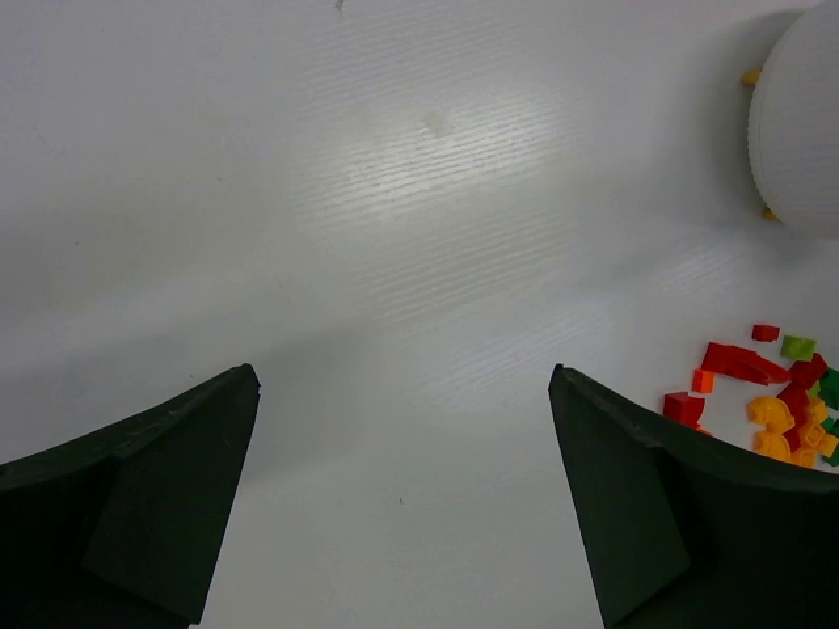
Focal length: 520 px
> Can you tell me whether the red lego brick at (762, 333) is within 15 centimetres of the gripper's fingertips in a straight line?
no
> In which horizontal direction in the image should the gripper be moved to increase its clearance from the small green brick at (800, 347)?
left
